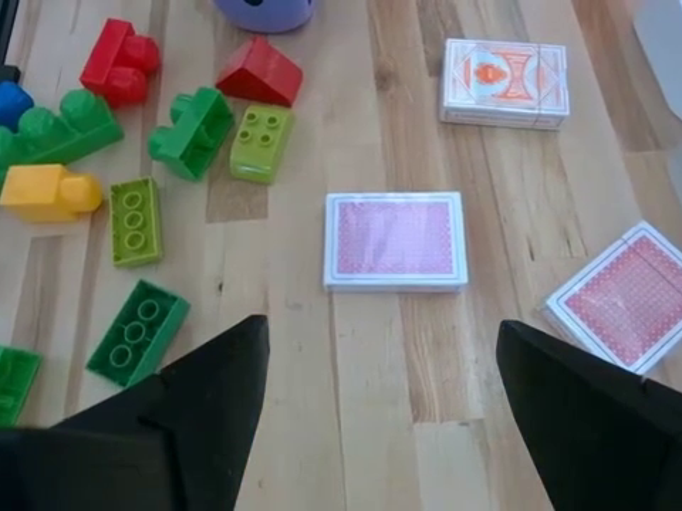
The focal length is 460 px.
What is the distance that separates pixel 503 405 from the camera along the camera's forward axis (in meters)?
0.283

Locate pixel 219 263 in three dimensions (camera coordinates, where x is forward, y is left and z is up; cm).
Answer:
(32.5, 8.5, -0.6)

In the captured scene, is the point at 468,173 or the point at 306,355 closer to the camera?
the point at 306,355

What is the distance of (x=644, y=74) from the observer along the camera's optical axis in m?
0.366

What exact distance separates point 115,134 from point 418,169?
23.7cm

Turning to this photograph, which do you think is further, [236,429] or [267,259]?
[267,259]

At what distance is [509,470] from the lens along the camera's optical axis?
0.884 feet

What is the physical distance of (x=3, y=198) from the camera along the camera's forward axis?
1.031ft

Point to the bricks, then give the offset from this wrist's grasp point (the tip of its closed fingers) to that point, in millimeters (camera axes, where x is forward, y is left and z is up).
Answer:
(157, 330), offset (185, 128, -29)

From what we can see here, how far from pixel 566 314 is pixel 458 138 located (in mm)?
152

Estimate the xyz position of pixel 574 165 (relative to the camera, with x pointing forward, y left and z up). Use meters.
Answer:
(0.340, -0.173, 0.067)

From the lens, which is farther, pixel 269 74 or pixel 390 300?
pixel 269 74

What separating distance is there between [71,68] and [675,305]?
1.612ft

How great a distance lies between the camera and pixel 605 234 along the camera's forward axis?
0.319 metres

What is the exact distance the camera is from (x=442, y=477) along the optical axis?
27.0cm

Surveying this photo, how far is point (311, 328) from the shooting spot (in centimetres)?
30.5

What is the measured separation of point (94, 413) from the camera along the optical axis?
61 mm

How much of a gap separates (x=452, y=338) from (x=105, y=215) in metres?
0.265
